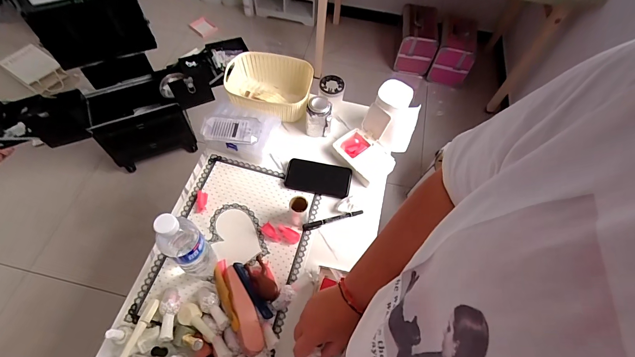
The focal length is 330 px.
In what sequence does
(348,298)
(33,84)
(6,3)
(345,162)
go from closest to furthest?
1. (348,298)
2. (345,162)
3. (33,84)
4. (6,3)

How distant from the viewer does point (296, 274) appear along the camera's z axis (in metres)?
0.658

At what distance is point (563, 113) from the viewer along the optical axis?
0.806 feet

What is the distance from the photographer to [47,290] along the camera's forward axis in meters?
1.332

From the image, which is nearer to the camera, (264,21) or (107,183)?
(107,183)

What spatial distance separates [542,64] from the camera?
1.551 m

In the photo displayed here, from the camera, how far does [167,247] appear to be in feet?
1.671

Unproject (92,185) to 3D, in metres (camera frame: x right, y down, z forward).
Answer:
(-1.022, 0.033, 1.478)

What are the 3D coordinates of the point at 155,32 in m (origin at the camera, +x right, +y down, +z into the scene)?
(-1.056, -0.956, 2.122)

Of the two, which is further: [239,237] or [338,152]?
[338,152]

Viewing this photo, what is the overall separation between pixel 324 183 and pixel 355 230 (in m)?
0.132

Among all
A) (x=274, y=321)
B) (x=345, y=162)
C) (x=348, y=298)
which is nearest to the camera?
(x=348, y=298)

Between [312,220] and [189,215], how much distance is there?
0.882 ft

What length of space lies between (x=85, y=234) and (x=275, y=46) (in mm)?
1698

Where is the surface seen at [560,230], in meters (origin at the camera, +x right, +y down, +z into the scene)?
(0.147, 0.031, 0.197)

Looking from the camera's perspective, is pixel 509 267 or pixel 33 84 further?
pixel 33 84

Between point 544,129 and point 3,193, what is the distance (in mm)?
1978

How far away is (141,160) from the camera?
1.539m

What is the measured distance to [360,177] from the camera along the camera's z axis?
0.755 metres

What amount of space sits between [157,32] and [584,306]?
2494 millimetres

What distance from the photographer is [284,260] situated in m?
0.670

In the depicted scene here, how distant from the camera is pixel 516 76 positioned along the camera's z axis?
1648mm

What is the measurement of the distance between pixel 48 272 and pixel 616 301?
5.753 feet
